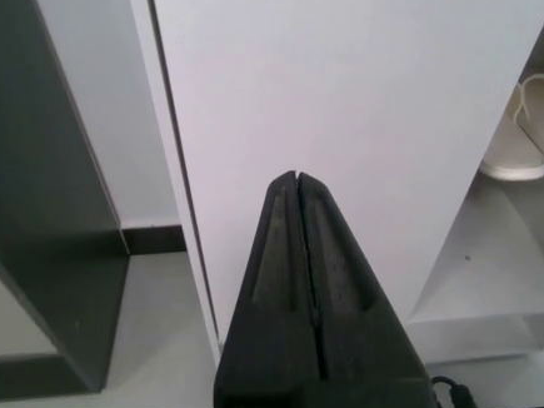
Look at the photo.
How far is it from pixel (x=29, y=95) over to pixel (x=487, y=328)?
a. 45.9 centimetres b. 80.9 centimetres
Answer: b
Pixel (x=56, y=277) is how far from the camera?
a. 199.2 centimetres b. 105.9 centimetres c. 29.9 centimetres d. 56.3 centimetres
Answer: d
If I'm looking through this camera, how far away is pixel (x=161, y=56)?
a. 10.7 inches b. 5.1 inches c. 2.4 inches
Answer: a
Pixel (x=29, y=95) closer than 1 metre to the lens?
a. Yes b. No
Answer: a
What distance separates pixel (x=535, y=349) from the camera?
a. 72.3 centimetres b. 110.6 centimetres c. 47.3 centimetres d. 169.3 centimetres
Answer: a
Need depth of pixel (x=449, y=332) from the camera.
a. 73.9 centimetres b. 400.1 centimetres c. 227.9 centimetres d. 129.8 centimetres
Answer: a
